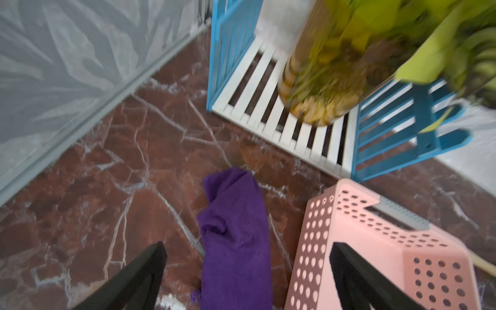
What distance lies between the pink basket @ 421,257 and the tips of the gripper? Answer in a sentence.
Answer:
The distance from the fingertips to the pink basket @ 421,257 is 33.5 cm.
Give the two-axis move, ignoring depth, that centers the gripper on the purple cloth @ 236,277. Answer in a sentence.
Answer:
Aiming the tool tip at the purple cloth @ 236,277 without moving forward requires 1.2 cm left and 12.3 cm down.
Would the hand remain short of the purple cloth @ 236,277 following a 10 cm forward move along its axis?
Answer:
No.
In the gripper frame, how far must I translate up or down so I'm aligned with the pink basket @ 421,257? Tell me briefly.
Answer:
Move the gripper 16.7 cm down.
